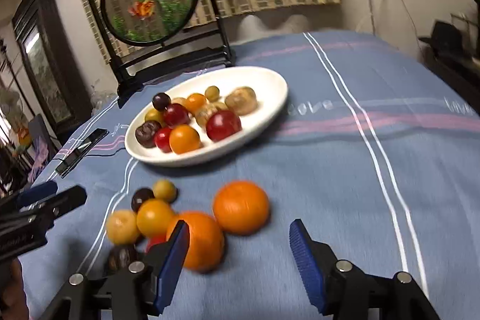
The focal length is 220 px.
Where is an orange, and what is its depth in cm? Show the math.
Location: (240, 205)
Edge pixels: (212, 207), (269, 207)
Span in pixels = 269 - 212 = 57 px
True span ≈ 4.3 cm
Distance from the camera = focal length * true span / span in pixels = 220 * 4.3 / 57 = 16.6 cm
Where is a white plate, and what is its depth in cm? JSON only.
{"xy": [270, 86], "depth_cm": 31.2}
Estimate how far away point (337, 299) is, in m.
0.062
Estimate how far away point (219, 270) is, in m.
0.154
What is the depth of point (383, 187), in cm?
16.3
